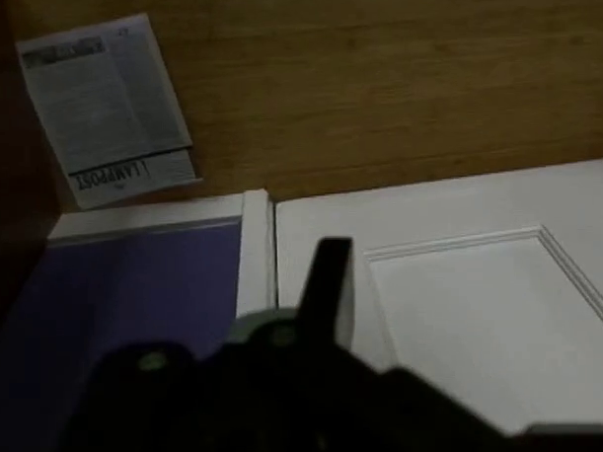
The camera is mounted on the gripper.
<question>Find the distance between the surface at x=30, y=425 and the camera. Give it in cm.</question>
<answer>About 83.1 cm</answer>
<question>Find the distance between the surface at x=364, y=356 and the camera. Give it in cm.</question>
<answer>About 85.3 cm</answer>
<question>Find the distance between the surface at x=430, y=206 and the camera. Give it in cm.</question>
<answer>About 118.7 cm</answer>
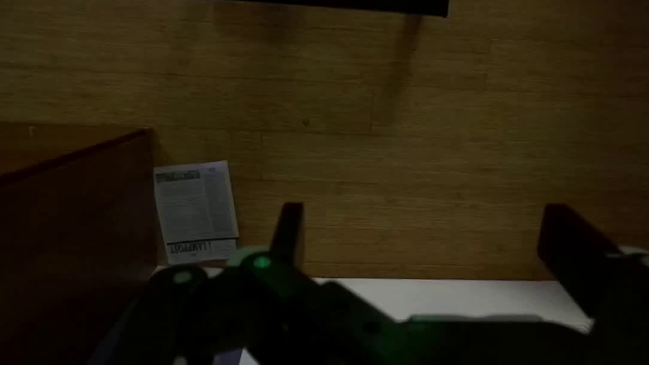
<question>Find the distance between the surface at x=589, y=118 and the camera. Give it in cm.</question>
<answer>About 114.8 cm</answer>
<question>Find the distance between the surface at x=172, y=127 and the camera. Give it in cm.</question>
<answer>About 114.4 cm</answer>
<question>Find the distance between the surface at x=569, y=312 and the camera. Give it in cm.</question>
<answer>About 114.3 cm</answer>
